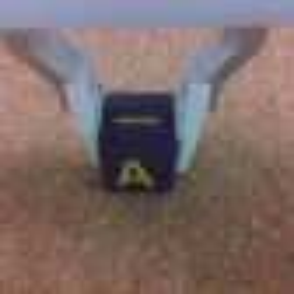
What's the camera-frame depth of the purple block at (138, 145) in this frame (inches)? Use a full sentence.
The z-distance from the camera to the purple block at (138, 145) is 6.3 inches.

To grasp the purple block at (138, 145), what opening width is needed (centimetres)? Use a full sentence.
The width across the purple block at (138, 145) works out to 3.4 centimetres.

